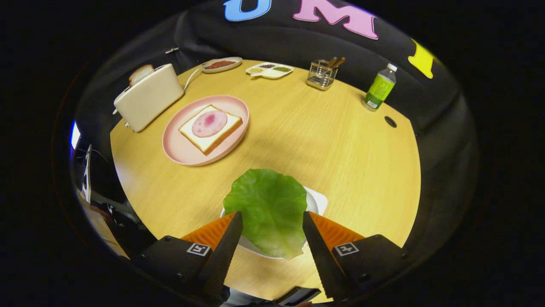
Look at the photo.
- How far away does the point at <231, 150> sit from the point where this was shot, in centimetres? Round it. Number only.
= 26
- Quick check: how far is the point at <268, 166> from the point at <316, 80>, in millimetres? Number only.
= 350
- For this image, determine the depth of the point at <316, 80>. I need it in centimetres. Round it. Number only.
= 36
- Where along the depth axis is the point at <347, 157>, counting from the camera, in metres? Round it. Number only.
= 0.25
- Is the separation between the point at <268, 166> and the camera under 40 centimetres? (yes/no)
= Yes.
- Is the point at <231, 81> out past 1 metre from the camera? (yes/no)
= No.
